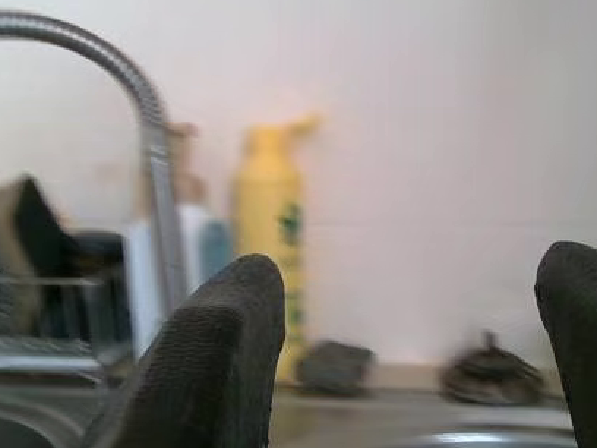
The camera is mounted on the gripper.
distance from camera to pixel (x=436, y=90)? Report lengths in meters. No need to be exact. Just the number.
0.44

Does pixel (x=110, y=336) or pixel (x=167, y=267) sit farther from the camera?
pixel (x=110, y=336)

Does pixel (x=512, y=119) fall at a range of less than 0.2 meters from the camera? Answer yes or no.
no

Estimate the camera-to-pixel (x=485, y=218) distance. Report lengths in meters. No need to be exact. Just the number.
0.45

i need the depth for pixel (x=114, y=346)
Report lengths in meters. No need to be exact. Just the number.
0.46

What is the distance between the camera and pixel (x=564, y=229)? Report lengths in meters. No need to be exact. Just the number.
0.44

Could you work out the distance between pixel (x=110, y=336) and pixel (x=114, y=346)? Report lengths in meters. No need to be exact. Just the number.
0.01

